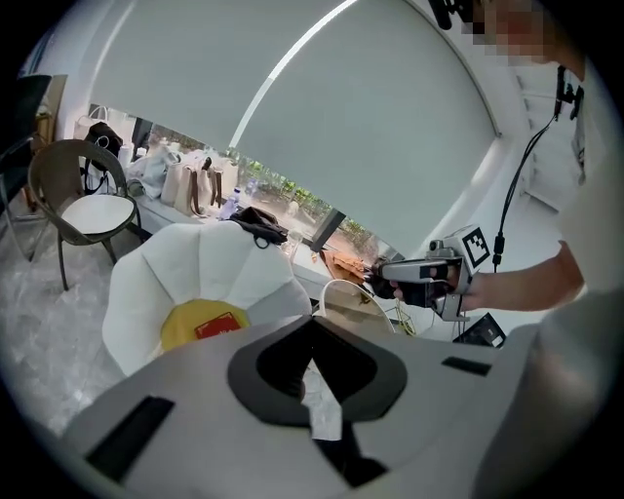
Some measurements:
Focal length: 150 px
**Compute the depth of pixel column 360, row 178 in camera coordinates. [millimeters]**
Approx. 879 mm

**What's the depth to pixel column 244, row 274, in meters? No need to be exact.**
Approx. 0.63 m

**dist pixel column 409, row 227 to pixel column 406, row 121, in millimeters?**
Approx. 829 mm

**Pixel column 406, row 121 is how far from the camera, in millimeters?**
Approx. 685 mm

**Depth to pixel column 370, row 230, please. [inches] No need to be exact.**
Approx. 43 in

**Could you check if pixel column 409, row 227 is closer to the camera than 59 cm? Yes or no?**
No

